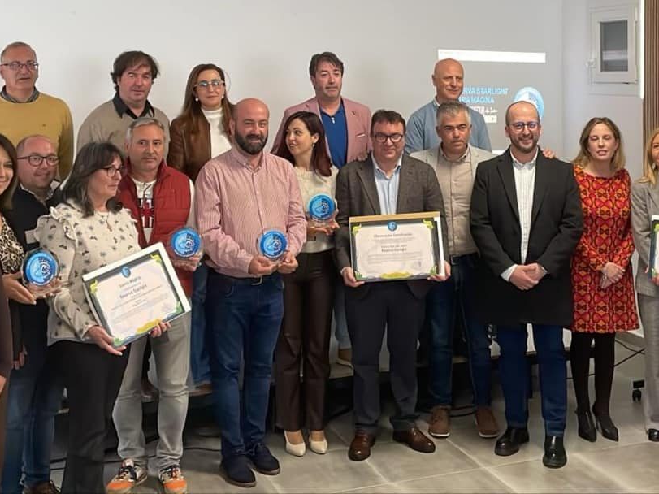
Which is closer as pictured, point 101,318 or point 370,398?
point 101,318

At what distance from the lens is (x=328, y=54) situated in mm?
5037

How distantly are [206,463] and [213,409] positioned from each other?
56 centimetres

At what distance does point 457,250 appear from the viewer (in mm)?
4781

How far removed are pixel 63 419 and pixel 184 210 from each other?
4.90 feet

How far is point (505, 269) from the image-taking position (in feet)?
14.7

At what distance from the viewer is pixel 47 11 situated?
17.4ft

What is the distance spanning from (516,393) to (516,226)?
83 centimetres

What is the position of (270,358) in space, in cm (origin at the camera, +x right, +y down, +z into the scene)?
(-27, 51, 447)

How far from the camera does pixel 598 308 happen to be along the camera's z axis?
184 inches

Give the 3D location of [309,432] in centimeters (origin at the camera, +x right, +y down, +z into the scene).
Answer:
(-10, 92, 485)

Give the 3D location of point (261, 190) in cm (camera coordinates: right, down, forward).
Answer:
(-30, -25, 432)

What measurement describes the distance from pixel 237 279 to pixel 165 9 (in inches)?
80.0

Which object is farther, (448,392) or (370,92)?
(370,92)

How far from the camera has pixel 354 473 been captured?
454 centimetres

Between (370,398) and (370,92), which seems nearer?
(370,398)

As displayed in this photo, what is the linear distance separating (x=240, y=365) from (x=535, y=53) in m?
3.50

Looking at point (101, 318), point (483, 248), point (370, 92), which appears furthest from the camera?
point (370, 92)

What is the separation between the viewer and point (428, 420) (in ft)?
16.9

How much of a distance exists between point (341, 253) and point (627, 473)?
1.65 meters

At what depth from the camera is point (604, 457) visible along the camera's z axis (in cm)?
463

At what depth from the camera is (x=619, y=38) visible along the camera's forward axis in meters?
6.50

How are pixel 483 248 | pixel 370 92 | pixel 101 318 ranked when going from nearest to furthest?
pixel 101 318 < pixel 483 248 < pixel 370 92
